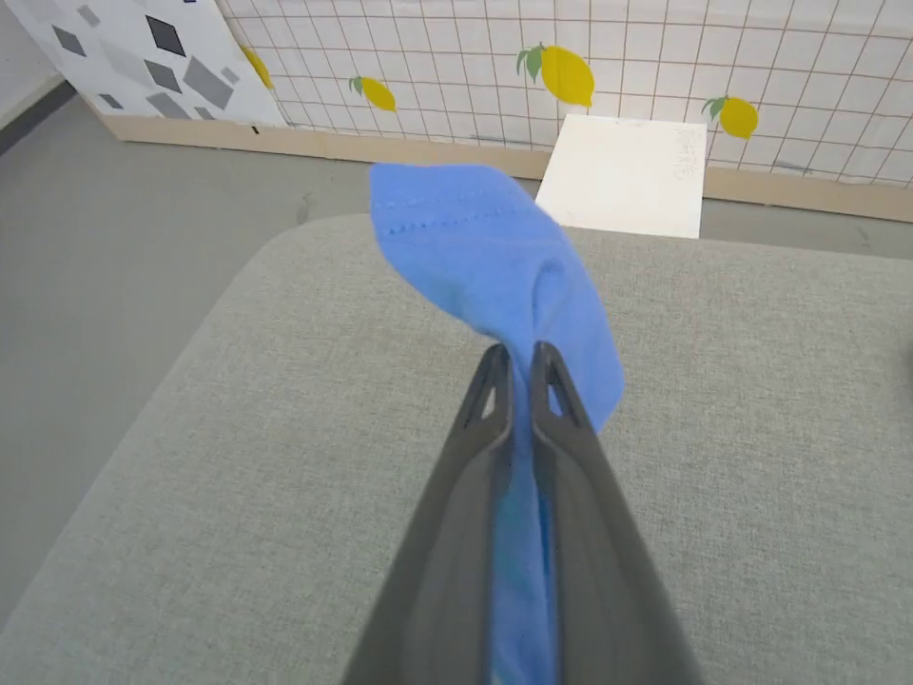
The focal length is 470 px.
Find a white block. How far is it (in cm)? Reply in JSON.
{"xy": [622, 184], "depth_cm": 65.9}
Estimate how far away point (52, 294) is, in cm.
89.3
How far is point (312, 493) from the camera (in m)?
0.225
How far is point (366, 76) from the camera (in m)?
0.801
